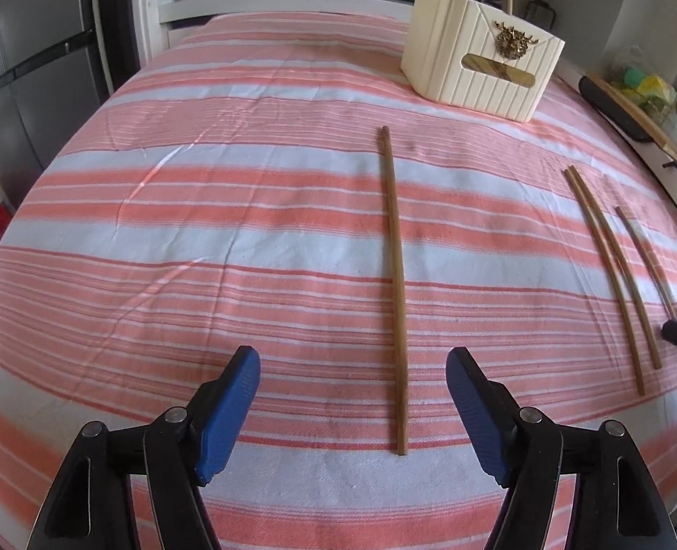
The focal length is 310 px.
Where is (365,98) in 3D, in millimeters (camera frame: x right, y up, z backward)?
(25, 171, -271)

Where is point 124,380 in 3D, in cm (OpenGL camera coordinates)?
(-9.7, -4.8, -11.3)

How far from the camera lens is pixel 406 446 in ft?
0.372

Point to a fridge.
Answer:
(22, 84)

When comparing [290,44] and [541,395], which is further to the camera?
[290,44]

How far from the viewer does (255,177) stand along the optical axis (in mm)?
191

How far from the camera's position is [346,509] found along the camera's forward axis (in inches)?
3.80

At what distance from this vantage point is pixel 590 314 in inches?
6.31

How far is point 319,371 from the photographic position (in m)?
0.129

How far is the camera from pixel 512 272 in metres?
0.171

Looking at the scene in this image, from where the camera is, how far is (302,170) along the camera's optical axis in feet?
0.654

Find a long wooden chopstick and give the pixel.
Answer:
[395, 289]

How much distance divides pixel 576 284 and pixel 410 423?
15.4 cm

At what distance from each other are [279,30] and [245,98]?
0.927ft

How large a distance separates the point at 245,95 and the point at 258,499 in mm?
306

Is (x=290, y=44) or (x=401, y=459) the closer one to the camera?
(x=401, y=459)

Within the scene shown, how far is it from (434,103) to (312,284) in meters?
0.259

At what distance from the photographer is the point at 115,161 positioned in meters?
0.193

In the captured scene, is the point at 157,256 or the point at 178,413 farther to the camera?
the point at 157,256
